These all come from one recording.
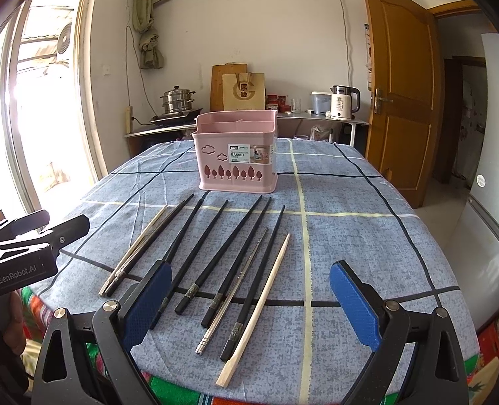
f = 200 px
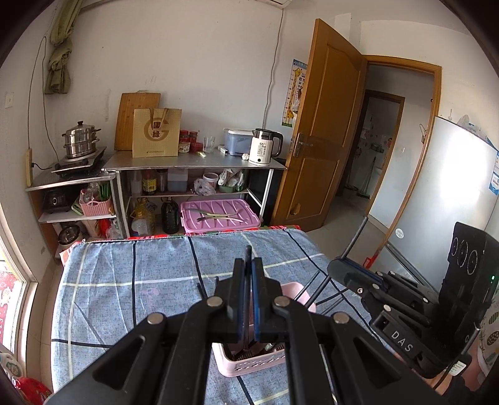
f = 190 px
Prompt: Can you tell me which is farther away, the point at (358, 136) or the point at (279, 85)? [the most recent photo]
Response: the point at (358, 136)

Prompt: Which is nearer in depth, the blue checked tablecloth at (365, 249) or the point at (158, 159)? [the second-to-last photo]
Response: the blue checked tablecloth at (365, 249)

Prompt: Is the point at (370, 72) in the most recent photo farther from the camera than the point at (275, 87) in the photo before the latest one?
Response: yes

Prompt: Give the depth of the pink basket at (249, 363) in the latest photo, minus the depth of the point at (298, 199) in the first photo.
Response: -11.4 centimeters

